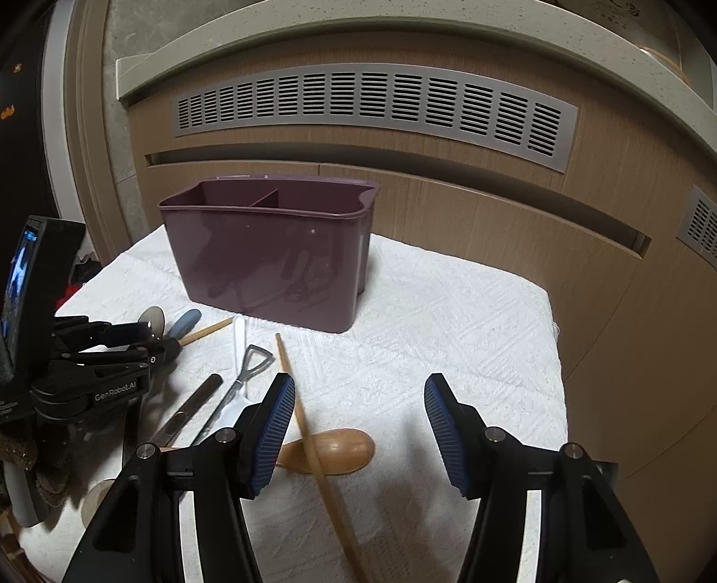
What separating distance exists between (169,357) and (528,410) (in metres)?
0.287

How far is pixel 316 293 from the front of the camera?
0.212m

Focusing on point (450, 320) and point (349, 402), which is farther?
point (450, 320)

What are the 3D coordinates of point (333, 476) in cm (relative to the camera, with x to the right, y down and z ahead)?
(-1.5, 10.9, 14.3)

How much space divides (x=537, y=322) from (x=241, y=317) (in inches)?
11.40

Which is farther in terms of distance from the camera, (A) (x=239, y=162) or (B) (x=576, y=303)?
(A) (x=239, y=162)

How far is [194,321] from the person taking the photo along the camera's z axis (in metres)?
0.233

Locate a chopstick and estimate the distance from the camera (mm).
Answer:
(310, 444), 153 mm

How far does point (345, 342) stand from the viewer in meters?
0.228

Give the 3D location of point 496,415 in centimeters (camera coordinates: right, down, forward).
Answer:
(10.0, 8.8, 17.5)

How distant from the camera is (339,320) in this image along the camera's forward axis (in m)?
0.226

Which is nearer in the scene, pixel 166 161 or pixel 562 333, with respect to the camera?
pixel 562 333

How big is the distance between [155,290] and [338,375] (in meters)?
0.235

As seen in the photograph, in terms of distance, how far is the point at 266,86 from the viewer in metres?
0.289

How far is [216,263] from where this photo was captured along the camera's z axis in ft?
0.710

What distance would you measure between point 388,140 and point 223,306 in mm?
246

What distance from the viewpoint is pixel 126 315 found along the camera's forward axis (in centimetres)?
23.4

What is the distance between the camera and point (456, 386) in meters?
0.197
